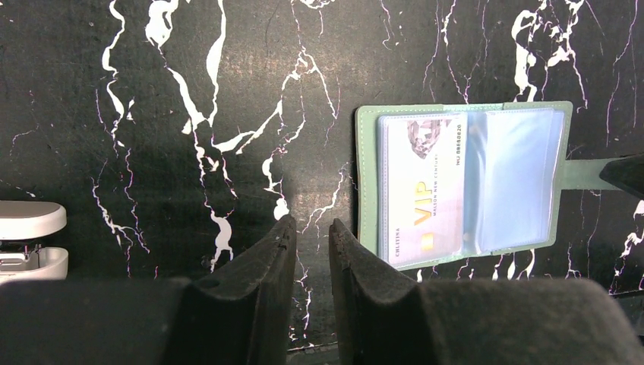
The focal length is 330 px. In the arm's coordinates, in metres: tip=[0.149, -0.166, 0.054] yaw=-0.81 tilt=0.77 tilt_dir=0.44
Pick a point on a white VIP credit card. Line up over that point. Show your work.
White VIP credit card: at (421, 140)
Spot straight below the gripper: (290, 206)
Error right in the picture ~ 0.075 m
Error up in the picture ~ 0.037 m
Picture right, in the arm's axes = (cos(yaw), sin(yaw)) = (cos(-0.81), sin(-0.81)) = (0.689, -0.724)
Picture up, in the arm's axes = (-sin(yaw), cos(yaw)) = (0.724, 0.689)
Move = error right * picture right + error up * picture up = 0.075 * (0.689, -0.724) + 0.037 * (0.724, 0.689) = (0.078, -0.029) m
New position = tip + move = (0.149, -0.166) + (0.078, -0.029) = (0.227, -0.195) m
Length of the move = sqrt(0.078**2 + (-0.029)**2) = 0.083 m
Lined up before moving (within 0.02 m)? 0.083 >= 0.02, so no
